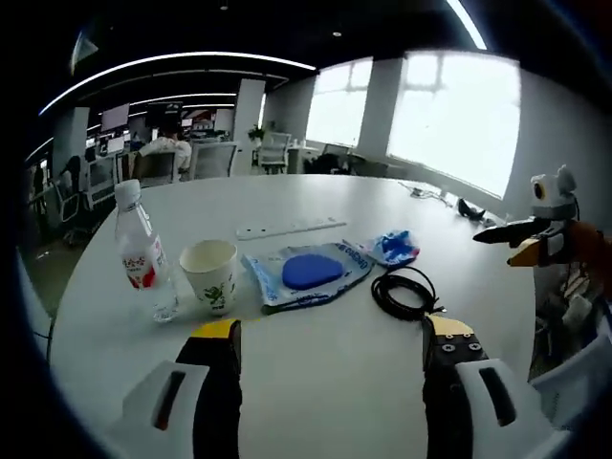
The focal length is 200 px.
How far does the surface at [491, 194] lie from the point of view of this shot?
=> 1.612 m
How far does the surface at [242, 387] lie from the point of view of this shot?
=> 0.151 m
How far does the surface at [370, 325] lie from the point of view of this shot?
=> 0.257 m
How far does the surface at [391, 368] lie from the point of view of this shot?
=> 0.196 m
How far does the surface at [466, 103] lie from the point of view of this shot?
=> 1.577 m
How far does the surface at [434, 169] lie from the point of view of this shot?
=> 2.154 m
